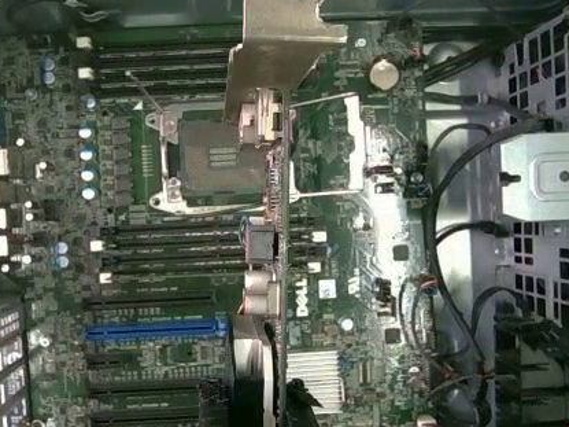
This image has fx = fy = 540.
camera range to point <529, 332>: 318 millimeters
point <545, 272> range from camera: 367 millimeters
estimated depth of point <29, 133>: 356 millimeters
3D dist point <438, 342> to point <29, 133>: 321 millimeters
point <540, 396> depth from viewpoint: 319 millimeters
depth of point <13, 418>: 327 millimeters
